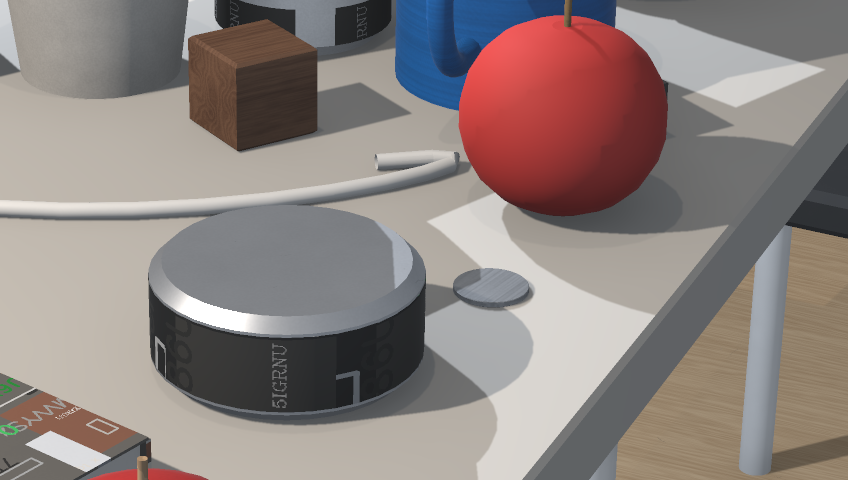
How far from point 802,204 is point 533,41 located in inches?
35.29

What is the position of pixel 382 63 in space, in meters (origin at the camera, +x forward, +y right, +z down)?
(1.062, -0.016, -0.069)

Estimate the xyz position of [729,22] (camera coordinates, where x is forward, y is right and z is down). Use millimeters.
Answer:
(1110, 126, -89)

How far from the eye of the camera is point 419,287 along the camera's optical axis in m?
0.817

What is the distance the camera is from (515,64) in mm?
907

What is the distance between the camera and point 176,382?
0.813m

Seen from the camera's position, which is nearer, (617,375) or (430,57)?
(617,375)

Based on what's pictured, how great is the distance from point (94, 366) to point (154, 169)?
0.485 ft

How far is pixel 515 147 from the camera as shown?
904mm

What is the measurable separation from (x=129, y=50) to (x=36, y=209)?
11.2cm

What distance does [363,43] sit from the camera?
3.529 ft

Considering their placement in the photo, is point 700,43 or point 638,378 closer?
point 638,378

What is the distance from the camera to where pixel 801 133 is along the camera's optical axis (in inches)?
39.68

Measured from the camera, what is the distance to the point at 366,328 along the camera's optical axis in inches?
31.38

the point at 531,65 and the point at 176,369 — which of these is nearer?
the point at 176,369

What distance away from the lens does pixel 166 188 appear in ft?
3.125

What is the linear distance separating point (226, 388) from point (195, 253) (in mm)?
49
